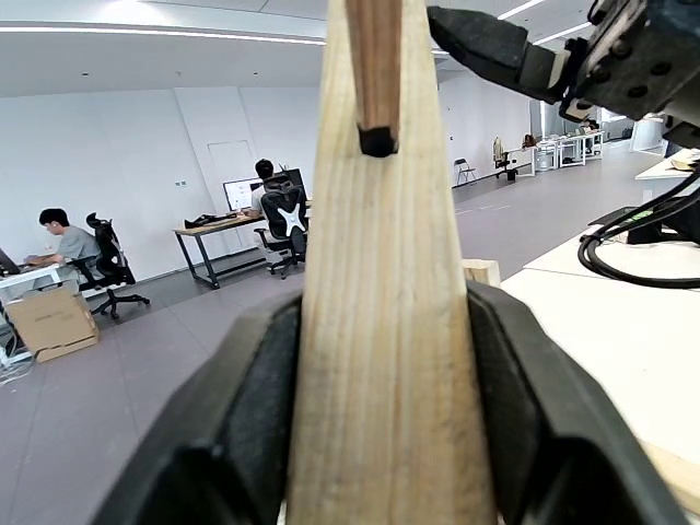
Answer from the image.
[request] Would you say the surface at <305, 310> sits under 30 mm away from the camera? True or false?
[reply] False.
[request] Camera distance of the surface at <408, 268>?
[reply] 82 mm.
[request] Please report the distance between the lens and the surface at <324, 182>.
[reply] 94 mm.
[request] Estimate the camera's range to the surface at <465, 26>.
[reply] 157 mm.
